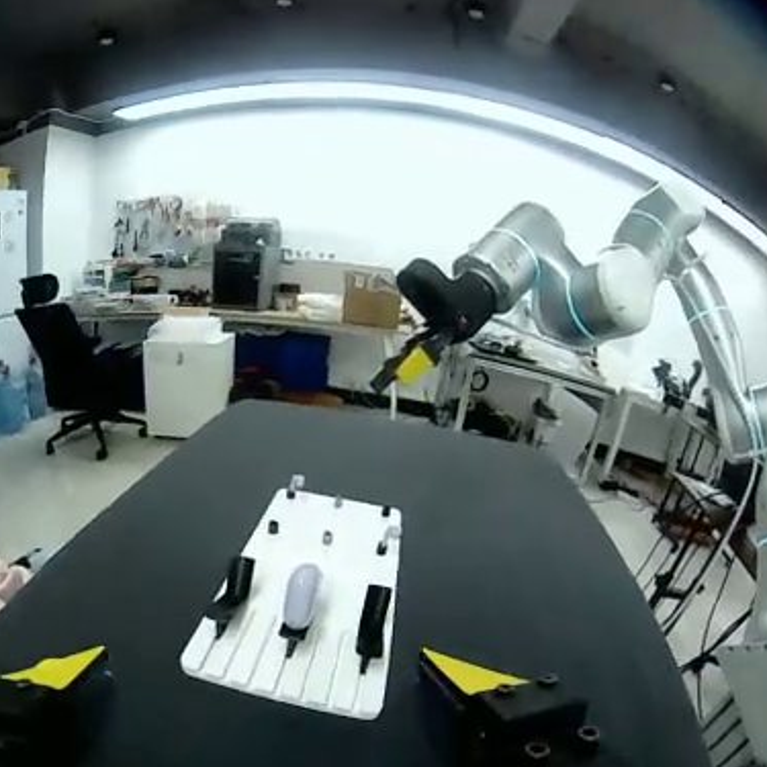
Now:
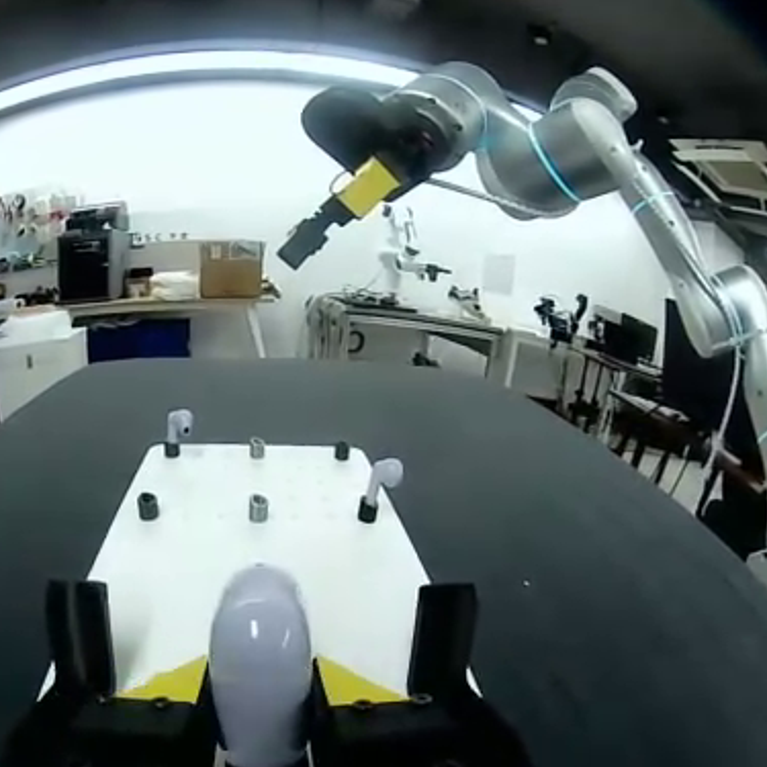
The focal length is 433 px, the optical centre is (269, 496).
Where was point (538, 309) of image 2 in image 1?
[656, 371]
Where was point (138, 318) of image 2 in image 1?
[283, 329]
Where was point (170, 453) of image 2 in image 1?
[289, 495]
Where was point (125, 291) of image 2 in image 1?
[273, 303]
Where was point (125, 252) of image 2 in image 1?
[276, 267]
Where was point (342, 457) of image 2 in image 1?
[385, 514]
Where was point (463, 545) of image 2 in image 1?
[431, 578]
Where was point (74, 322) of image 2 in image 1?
[224, 327]
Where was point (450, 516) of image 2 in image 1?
[434, 562]
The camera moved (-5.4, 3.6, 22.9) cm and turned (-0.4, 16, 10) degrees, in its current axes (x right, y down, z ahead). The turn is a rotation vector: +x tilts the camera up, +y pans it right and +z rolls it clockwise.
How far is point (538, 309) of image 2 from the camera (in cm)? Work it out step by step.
Match in image 1: (656, 371)
Lens distortion: too large to triangulate
Estimated depth ≈ 242.5 cm
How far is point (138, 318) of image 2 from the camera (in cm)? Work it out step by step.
Match in image 1: (283, 329)
Lens distortion: too large to triangulate
Estimated depth ≈ 250.1 cm
